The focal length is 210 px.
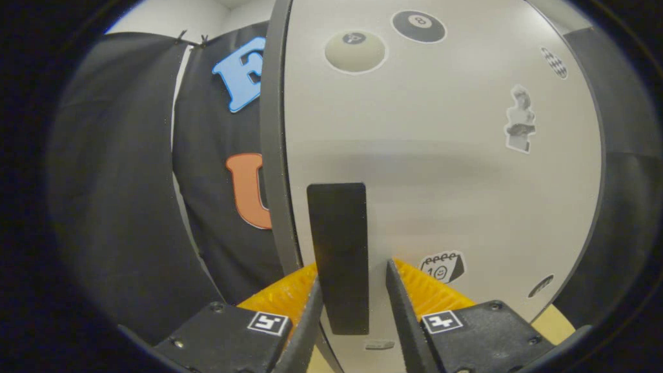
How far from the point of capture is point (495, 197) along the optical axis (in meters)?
0.130

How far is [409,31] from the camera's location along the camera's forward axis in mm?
114

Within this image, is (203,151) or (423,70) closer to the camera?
(423,70)

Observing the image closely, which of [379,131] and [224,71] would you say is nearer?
[379,131]

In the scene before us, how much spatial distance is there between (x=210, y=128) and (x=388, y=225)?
945 millimetres

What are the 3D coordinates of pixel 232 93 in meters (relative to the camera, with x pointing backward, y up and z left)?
(-0.800, 0.492, 0.480)

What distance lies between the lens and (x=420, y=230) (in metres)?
0.145

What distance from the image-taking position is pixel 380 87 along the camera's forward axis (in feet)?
0.437

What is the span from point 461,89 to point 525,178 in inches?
4.12

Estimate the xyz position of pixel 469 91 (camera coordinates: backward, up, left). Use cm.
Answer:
(-12.1, 8.7, -10.8)

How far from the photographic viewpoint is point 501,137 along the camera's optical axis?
12.0cm

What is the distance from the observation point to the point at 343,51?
132 millimetres

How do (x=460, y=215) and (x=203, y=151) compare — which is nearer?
(x=460, y=215)

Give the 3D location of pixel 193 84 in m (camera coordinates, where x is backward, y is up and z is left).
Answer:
(-0.790, 0.614, 0.768)

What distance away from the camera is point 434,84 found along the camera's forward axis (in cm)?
12.6

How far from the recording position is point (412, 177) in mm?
141

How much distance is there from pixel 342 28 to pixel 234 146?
750mm

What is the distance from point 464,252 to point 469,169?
0.266ft

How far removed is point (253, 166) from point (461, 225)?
0.667 metres

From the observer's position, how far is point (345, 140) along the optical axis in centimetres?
14.3
